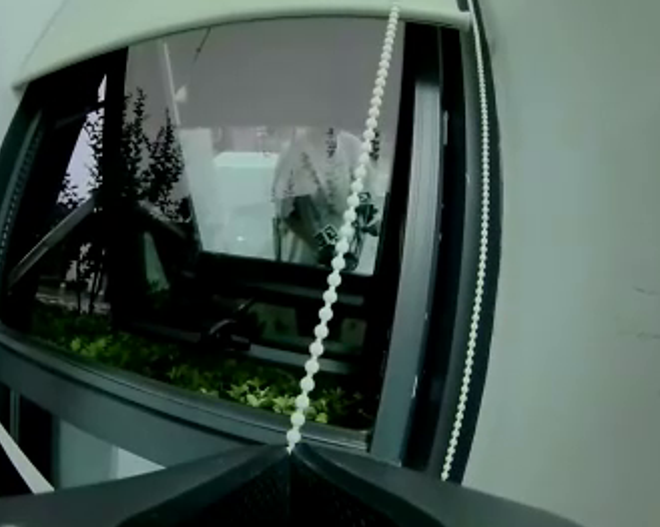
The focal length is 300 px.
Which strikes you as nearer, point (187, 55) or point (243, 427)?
point (243, 427)

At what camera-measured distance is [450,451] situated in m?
0.22

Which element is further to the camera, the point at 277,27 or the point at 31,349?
the point at 277,27

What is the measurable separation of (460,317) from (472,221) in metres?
0.09

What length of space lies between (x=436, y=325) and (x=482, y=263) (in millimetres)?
81

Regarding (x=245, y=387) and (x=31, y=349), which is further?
(x=245, y=387)

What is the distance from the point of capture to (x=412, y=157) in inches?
12.53

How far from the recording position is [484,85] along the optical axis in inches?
11.34

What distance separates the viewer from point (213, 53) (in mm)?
548

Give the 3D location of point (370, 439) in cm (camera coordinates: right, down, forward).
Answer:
(4.2, 16.9, 26.3)

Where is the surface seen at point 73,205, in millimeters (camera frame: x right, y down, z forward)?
(-552, -145, 530)

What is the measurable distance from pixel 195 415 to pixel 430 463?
237 mm

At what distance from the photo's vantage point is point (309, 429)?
27.5 cm

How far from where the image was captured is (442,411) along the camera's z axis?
0.23 m

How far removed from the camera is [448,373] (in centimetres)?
23.4

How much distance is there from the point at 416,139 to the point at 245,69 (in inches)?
16.86

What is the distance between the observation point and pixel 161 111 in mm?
569
